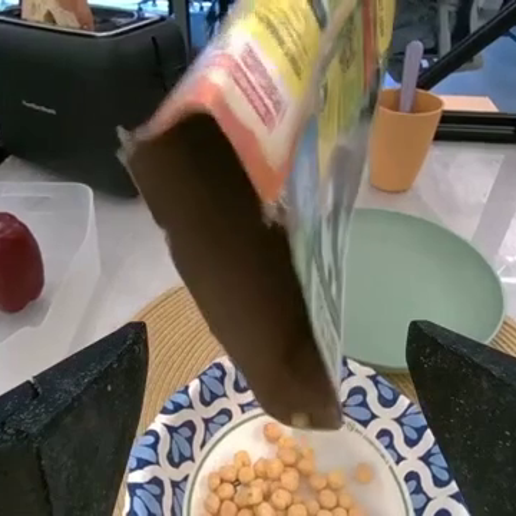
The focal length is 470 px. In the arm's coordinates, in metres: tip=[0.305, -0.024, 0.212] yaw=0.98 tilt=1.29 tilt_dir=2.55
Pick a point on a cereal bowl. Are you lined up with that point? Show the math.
Cereal bowl: at (211, 423)
Going straight down, the gripper lands: below the picture
Gap right in the picture ≈ -0.026 m
Gap up in the picture ≈ 0.105 m
Picture right, in the arm's axes = (cos(yaw), sin(yaw)) = (cos(0.98), sin(0.98)) = (0.557, 0.830)
Picture up, in the arm's axes = (-sin(yaw), cos(yaw)) = (-0.830, 0.557)
Move = gap right × picture right + gap up × picture up = -0.026 × (0.557, 0.830) + 0.105 × (-0.830, 0.557) = (-0.102, 0.037) m
New position = tip + move = (0.305, -0.024) + (-0.102, 0.037) = (0.203, 0.013) m
Length of the move = √((-0.102)² + 0.037²) = 0.109 m
Lined up (within 0.02 m)? 0.109 ≥ 0.02, so no
